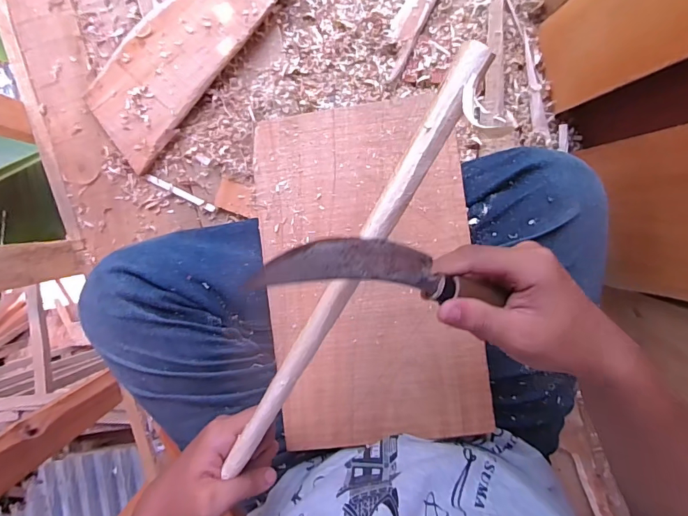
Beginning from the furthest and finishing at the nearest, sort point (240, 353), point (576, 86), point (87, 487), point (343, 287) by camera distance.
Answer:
point (87, 487) → point (576, 86) → point (240, 353) → point (343, 287)

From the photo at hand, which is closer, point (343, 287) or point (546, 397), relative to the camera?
point (343, 287)

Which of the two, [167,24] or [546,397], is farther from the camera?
[167,24]

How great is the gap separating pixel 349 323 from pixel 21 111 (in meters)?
0.542

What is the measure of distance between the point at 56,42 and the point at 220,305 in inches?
18.35

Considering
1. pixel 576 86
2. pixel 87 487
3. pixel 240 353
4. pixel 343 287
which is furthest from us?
pixel 87 487

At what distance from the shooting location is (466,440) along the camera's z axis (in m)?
0.436

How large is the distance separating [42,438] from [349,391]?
369 mm

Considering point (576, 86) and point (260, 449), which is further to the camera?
point (576, 86)

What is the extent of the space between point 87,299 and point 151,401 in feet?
0.395

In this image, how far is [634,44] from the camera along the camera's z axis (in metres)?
0.408

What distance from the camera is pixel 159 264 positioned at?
405 mm

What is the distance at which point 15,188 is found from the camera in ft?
3.179

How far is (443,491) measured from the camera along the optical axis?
350 mm

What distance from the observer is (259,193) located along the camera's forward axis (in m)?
0.418

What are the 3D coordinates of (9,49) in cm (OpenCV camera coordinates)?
(-46.3, -28.9, 59.3)

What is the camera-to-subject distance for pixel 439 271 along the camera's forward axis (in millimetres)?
255

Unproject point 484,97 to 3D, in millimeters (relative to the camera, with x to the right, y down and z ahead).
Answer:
(187, -213, 570)

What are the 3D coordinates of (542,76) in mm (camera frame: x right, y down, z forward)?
(263, -240, 567)

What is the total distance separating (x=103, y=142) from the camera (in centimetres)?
60.3

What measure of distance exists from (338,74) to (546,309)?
45.7 centimetres

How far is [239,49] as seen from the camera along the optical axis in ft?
1.897

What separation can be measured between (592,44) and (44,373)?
7.024 ft
